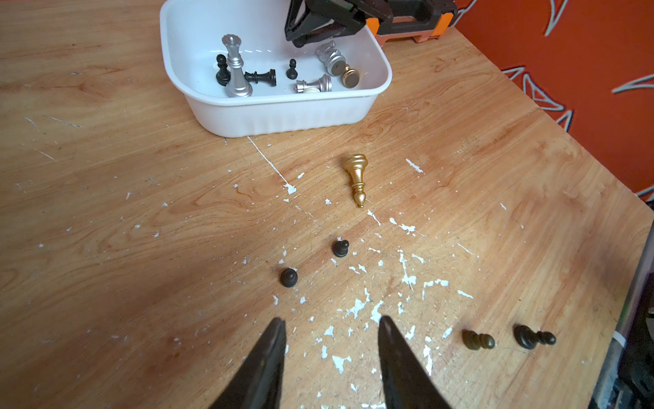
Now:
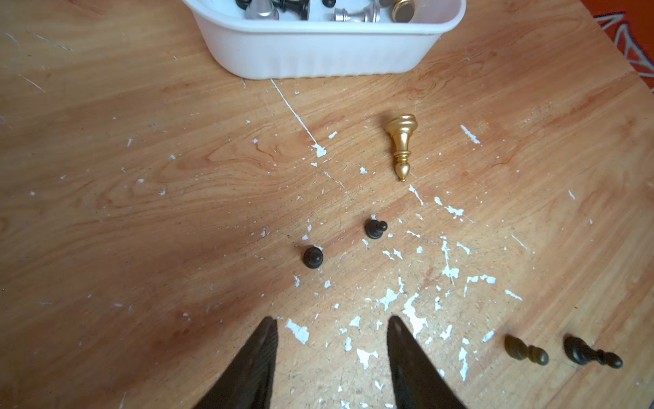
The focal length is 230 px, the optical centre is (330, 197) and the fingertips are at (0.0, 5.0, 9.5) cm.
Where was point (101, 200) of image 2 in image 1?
[102, 246]
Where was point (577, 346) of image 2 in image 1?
[522, 331]
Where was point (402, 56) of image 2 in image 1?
[351, 112]
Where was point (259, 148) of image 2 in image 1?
[239, 191]
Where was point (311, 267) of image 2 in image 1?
[287, 286]
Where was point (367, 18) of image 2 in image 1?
[321, 86]
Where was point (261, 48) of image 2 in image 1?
[238, 116]
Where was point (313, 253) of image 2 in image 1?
[289, 273]
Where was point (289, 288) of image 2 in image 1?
[269, 307]
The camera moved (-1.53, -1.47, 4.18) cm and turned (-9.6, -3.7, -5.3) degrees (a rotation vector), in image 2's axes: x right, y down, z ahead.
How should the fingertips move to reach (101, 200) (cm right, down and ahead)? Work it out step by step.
Match in image 1: (102, 246)
Lens distortion: small
Corrected for the turn = (102, 246) rotated by (9.6, 3.7, 5.3) degrees = (131, 186)
Disparity in x = 131 - 101 = 30 px
Pixels from centre = 131 - 330 = -199 px
Depth = (focal length × move right - pixels from centre × move ahead) / disparity = (230 × (-1.53) - (-199) × 4.18) / 30 = (-351.9 - (-831.82)) / 30 = 479.92 / 30 = 16.0 cm
Right of the camera ≈ -16.1 cm
Down from the camera ≈ 0.2 cm
From the fingertips = (right, down, depth) - fingertips = (-16.1, 0.2, 16.0) - (0.0, 5.0, 9.5) = (-16.1, -4.8, 6.5) cm
Between the fingers? no
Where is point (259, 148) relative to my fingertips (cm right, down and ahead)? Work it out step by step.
Match in image 1: (239, 191)
Lens distortion: small
Corrected for the turn = (239, 191) rotated by (9.6, 3.7, 5.3) degrees = (257, 145)
Disparity in y = 145 - 148 = -3 px, too small to triangulate
Depth ≈ 20.0 cm
Right of the camera ≈ -6.3 cm
Down from the camera ≈ -4.0 cm
From the fingertips = (right, down, depth) - fingertips = (-6.3, -4.0, 20.0) - (0.0, 5.0, 9.5) = (-6.3, -9.0, 10.5) cm
Between the fingers? no
